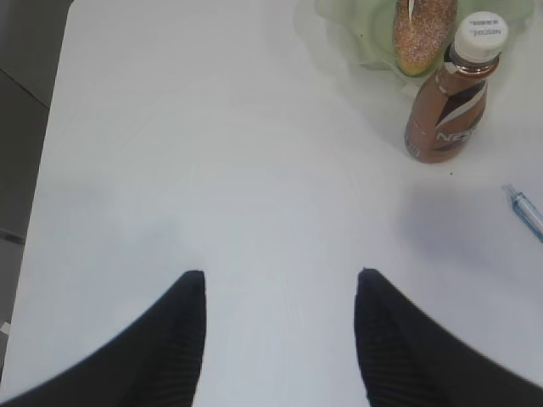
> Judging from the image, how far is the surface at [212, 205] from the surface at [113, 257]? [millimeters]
114 millimeters.
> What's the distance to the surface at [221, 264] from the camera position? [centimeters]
41.3 centimeters.
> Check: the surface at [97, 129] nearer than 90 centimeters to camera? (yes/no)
Yes.
